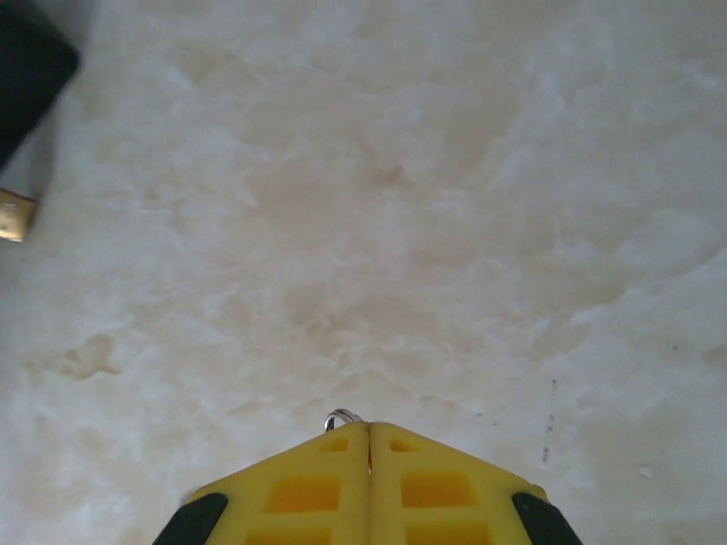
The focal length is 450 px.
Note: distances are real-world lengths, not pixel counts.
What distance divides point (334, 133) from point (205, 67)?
0.101 meters

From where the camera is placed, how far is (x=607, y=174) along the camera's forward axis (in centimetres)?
20.6

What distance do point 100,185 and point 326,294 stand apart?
17.6cm

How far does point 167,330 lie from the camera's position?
267 mm

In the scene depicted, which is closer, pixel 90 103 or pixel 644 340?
pixel 644 340

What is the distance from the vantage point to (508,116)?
221 millimetres

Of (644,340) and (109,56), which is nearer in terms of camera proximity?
(644,340)

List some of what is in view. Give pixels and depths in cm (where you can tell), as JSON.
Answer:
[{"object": "key", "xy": [339, 421]}, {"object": "padlock", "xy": [14, 217], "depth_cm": 29.1}]

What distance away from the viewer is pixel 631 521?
0.191m

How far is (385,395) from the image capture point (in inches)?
8.93

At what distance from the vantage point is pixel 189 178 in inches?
10.69

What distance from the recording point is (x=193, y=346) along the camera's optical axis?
261 millimetres

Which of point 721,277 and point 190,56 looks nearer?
point 721,277

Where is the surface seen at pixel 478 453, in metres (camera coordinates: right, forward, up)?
(0.055, 0.212, -0.084)

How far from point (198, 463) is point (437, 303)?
16.4 centimetres

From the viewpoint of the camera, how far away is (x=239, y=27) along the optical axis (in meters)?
0.270

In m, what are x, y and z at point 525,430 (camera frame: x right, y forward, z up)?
(0.075, 0.207, -0.071)

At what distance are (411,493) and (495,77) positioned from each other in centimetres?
21.3
